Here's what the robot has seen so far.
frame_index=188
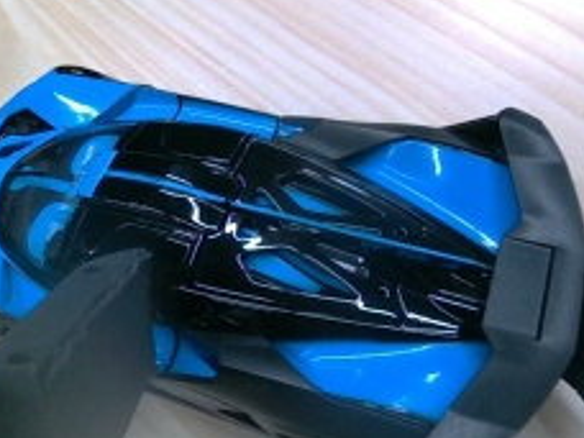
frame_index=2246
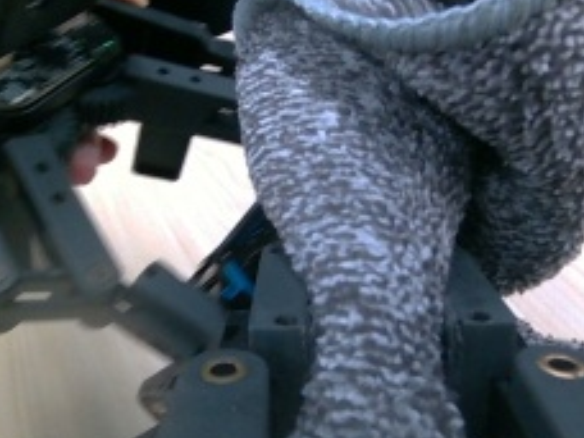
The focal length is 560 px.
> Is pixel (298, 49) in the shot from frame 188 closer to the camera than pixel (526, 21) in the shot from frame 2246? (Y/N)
N
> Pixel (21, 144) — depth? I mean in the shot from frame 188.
4.3 inches
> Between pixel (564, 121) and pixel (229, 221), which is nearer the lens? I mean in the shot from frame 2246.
pixel (564, 121)
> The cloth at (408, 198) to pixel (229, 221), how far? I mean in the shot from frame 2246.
10.6 inches
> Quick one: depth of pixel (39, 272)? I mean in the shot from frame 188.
3.8 inches
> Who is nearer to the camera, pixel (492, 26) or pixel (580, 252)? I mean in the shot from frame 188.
pixel (580, 252)
